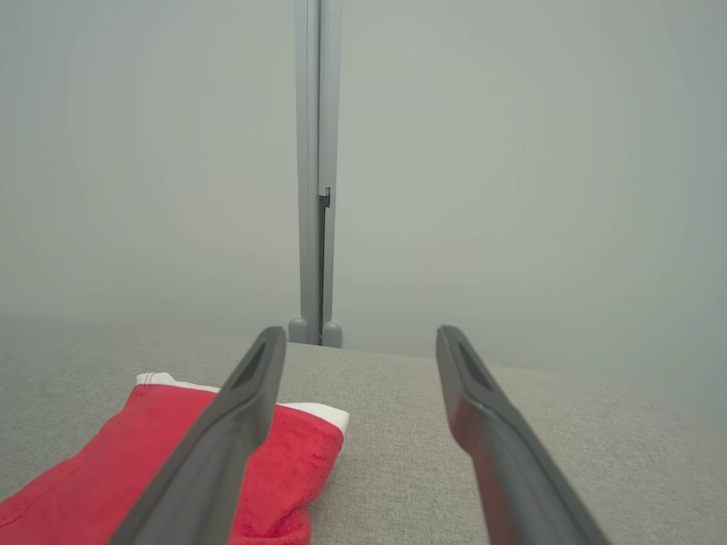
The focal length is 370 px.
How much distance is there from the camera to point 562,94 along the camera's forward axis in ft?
1.873

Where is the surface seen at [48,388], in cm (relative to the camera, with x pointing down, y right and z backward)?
(10.0, -27.2, -30.3)

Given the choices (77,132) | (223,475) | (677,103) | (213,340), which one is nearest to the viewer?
(223,475)

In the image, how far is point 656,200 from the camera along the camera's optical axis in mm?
599

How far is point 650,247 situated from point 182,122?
2.662 feet

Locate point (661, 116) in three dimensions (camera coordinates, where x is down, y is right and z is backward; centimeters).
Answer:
(-22.9, 43.5, -56.2)

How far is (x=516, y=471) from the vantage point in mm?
62

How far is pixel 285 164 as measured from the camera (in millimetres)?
655

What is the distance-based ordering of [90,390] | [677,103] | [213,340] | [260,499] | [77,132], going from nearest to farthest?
[260,499], [90,390], [213,340], [677,103], [77,132]

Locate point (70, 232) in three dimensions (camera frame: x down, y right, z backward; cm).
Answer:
(-8.3, -59.4, -74.3)

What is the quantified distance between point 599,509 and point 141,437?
0.959 ft

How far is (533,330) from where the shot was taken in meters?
0.698

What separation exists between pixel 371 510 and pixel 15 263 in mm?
969

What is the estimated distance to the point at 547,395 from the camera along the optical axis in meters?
0.364

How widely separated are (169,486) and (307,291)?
0.681 meters

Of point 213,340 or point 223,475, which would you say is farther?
point 213,340

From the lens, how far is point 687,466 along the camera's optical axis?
11.14 inches

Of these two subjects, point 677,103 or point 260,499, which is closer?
point 260,499

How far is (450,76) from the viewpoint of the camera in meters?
0.581

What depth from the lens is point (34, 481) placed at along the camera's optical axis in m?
0.187

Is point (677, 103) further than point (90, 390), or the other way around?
point (677, 103)

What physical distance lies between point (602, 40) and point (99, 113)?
80.7 cm

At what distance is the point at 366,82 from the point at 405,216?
216 millimetres
